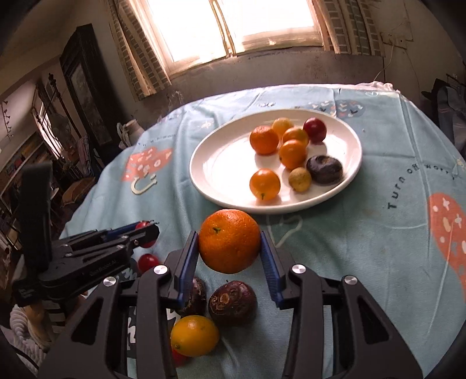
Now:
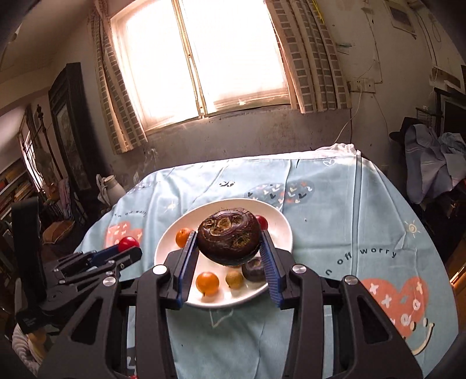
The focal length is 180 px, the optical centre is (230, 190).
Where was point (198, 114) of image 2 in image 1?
[226, 54]
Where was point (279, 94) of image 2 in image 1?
[311, 36]
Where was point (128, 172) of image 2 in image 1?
[151, 118]
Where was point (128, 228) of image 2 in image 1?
[154, 152]
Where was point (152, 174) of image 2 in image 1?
[179, 108]
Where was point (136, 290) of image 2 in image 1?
on the gripper
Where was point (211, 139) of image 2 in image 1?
[239, 79]
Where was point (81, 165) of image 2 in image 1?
[100, 118]
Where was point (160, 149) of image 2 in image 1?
[185, 92]
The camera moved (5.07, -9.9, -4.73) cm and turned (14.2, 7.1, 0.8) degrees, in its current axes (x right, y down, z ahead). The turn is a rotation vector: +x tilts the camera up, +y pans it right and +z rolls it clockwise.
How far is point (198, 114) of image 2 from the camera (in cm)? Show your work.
Same point in image 1: (226, 54)
Lens distortion: too large to triangulate
Depth ≈ 103.1 cm
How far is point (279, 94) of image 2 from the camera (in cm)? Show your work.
Same point in image 1: (311, 36)
Lens distortion: too large to triangulate
Depth ≈ 91.4 cm
